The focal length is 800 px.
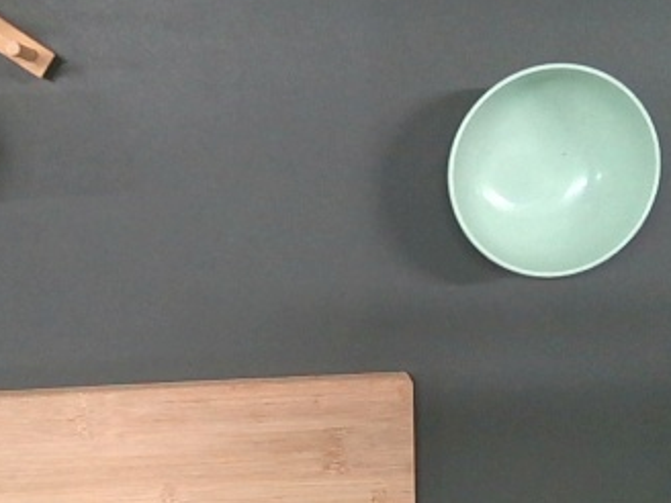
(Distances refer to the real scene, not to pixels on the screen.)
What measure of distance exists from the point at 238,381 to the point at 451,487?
0.18 metres

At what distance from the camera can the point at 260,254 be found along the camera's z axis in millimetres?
562

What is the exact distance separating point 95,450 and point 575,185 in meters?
0.39

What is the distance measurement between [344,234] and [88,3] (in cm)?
23.6

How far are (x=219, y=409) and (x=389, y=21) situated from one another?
29.5 centimetres

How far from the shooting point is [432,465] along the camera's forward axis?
59.8 cm

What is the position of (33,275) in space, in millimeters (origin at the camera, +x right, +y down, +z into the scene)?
(-216, 17, 548)

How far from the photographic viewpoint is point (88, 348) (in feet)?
1.84

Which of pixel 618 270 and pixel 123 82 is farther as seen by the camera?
pixel 618 270

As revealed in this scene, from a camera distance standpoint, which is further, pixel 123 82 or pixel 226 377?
pixel 226 377

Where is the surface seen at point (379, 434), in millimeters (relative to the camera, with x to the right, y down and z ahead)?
(31, 133, 577)

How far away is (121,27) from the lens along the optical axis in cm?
52.9

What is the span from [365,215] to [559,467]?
0.792 ft

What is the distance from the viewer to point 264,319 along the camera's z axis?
1.867ft

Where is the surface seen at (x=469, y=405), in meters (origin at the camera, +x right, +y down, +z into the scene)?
(0.097, 0.114, 0.594)

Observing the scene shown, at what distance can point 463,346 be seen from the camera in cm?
58.6

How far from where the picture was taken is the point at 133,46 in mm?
531

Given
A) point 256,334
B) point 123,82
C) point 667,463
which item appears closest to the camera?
point 123,82

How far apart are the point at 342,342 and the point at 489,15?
0.812 feet

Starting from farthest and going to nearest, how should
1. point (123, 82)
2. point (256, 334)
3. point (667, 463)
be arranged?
point (667, 463)
point (256, 334)
point (123, 82)

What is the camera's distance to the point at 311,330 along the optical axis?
574 millimetres

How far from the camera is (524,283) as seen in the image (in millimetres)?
583

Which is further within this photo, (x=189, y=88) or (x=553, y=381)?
(x=553, y=381)
